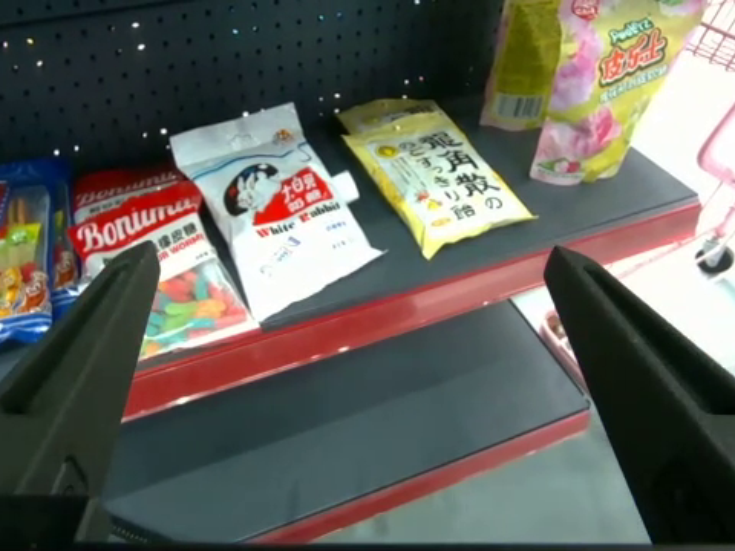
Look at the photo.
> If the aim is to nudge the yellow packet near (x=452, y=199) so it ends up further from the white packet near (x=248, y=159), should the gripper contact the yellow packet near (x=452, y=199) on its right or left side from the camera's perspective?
left
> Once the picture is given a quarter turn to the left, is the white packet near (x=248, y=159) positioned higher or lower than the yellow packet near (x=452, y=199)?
lower
